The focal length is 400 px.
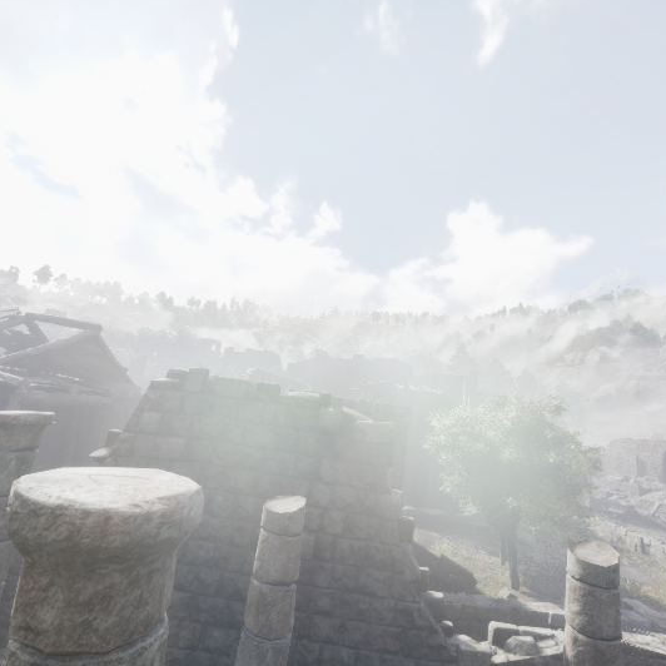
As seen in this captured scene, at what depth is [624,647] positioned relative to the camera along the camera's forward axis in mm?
6195

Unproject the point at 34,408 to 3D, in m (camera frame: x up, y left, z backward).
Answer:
(-3.42, 12.91, -18.33)

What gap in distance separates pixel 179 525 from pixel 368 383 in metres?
32.8

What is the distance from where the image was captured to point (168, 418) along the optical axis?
7.66 meters

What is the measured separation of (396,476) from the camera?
1309 cm

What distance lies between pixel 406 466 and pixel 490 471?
682 inches

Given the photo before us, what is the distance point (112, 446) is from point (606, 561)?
8098mm

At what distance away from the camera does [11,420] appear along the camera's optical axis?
507cm

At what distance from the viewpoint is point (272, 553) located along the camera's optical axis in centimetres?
447

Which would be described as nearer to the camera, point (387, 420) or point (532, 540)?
point (387, 420)

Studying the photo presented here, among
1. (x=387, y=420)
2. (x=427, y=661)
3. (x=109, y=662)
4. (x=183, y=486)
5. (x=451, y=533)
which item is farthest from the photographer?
(x=451, y=533)

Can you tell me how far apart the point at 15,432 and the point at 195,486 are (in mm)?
4786

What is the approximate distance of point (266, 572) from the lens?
4.43m

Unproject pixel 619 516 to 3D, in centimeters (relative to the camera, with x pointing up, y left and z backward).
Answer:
(-1653, -2547, -3370)

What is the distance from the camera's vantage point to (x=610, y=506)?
35.1 meters

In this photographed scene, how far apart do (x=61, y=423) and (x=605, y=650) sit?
22194 mm

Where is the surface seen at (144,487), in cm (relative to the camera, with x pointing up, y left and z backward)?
(-59, 70, -156)

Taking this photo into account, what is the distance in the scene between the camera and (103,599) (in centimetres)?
132

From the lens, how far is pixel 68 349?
792 inches

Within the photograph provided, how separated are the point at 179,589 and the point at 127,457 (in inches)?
96.4

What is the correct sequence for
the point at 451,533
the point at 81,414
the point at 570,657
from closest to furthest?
the point at 570,657
the point at 81,414
the point at 451,533

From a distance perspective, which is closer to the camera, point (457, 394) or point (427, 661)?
point (427, 661)

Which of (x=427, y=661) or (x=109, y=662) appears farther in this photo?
(x=427, y=661)
